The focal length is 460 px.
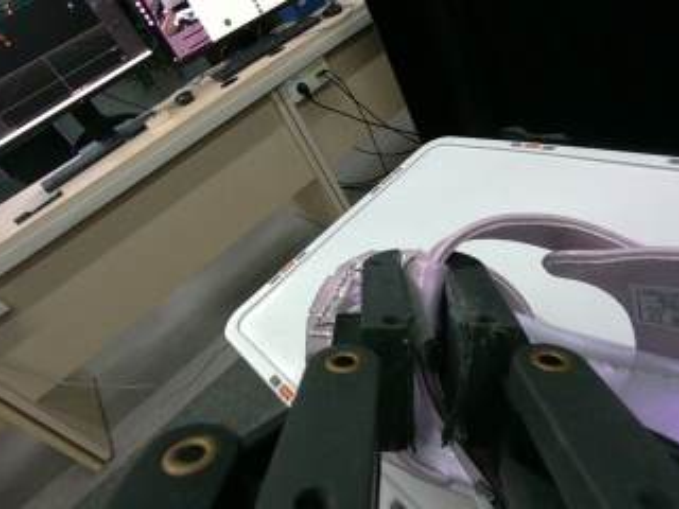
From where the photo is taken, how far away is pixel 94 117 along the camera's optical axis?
1768mm

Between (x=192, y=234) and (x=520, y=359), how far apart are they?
1583 mm

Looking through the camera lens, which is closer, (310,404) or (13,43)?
(310,404)

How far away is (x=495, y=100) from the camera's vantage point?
1354mm

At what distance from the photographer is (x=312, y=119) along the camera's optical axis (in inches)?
67.30

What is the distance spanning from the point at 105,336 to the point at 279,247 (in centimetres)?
90.7

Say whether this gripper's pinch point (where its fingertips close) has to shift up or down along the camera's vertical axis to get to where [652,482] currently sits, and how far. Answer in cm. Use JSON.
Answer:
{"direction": "down", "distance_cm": 1.7}

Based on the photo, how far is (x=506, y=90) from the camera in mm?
1271

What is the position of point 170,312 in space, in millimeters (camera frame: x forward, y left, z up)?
(2215, 775, -272)

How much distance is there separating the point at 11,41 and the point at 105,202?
626 millimetres

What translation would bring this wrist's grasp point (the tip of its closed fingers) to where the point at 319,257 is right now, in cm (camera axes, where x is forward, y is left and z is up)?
(23.4, 3.4, 0.5)

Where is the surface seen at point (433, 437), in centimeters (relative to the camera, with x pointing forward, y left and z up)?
(8.8, -1.8, -3.6)

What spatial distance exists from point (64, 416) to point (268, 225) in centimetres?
123.6

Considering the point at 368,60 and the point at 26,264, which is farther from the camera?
the point at 368,60

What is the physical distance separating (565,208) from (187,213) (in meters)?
1.421

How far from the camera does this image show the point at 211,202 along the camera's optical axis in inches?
61.91

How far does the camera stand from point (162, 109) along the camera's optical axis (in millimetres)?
1697

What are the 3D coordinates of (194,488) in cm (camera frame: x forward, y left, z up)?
(5.4, 1.6, -2.7)

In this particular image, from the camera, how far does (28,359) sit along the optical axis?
1394mm

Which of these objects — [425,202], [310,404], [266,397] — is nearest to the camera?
[310,404]

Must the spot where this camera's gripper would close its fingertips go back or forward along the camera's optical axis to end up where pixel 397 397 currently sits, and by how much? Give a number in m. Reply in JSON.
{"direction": "back", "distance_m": 0.031}

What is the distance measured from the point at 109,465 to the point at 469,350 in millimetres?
1863

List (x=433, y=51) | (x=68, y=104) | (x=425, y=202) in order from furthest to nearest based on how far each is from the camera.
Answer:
(x=68, y=104), (x=433, y=51), (x=425, y=202)

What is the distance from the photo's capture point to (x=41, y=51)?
1.553 meters

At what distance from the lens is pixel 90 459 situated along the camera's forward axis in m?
1.582

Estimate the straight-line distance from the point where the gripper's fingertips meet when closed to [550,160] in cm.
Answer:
23.5
